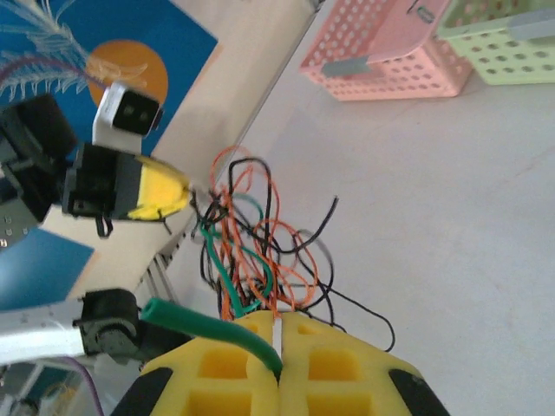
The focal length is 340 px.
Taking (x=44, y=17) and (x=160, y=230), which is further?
(x=160, y=230)

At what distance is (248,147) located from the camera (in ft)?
2.25

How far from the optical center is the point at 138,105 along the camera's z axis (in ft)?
1.05

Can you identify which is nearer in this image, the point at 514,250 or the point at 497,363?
the point at 497,363

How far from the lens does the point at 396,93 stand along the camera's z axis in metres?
0.39

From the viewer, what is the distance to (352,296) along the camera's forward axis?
330 mm

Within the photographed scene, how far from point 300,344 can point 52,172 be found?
368 mm

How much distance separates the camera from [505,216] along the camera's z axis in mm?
256

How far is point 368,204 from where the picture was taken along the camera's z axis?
1.212ft

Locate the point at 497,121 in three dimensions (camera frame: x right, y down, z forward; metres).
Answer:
(0.195, -0.076, 0.297)

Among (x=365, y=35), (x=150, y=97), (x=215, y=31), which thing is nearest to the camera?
(x=150, y=97)

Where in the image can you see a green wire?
(208, 331)

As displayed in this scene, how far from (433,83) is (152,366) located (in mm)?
362

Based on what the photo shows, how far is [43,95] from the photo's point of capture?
0.34 meters

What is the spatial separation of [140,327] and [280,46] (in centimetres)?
68.7

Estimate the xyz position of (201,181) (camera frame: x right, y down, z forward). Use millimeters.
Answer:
(-177, -63, 816)

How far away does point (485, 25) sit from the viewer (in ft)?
0.81

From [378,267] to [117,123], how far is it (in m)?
0.28
